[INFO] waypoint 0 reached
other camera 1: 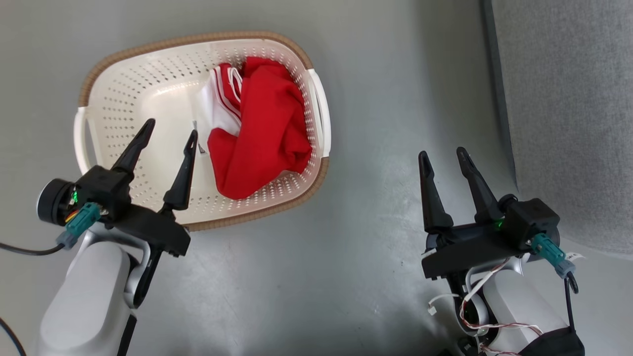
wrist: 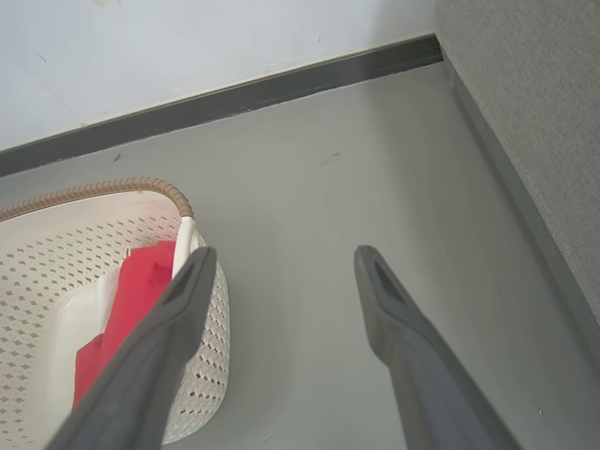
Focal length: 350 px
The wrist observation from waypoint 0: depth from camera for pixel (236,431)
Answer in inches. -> Approximately 12.9 inches.
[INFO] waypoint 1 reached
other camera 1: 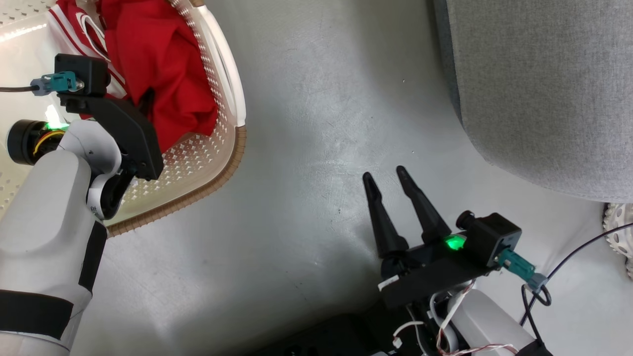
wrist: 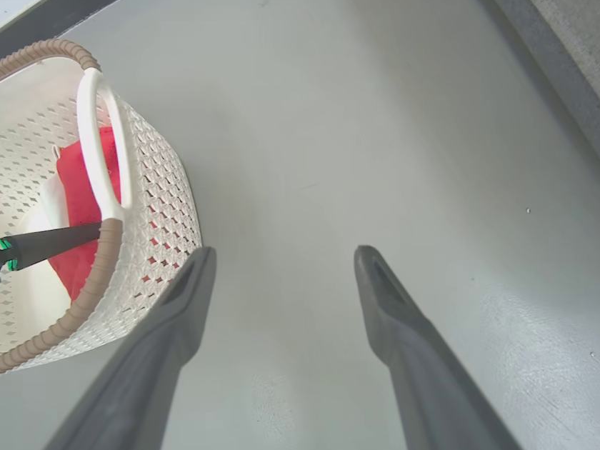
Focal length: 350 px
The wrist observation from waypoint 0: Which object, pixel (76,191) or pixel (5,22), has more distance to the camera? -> That would be pixel (5,22).
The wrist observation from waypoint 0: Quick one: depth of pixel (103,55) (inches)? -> Its depth is about 18.4 inches.
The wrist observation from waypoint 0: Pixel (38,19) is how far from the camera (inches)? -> 16.6 inches or so.
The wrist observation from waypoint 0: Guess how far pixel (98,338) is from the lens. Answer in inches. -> Somewhere near 13.2 inches.
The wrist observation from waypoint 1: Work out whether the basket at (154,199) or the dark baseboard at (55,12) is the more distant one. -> The dark baseboard, I'd say.
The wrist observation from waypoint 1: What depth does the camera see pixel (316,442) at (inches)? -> 11.0 inches from the camera.
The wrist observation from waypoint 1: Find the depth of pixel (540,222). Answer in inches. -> About 10.7 inches from the camera.
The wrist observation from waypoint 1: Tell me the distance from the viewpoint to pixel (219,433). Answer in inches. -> Estimated at 11.9 inches.
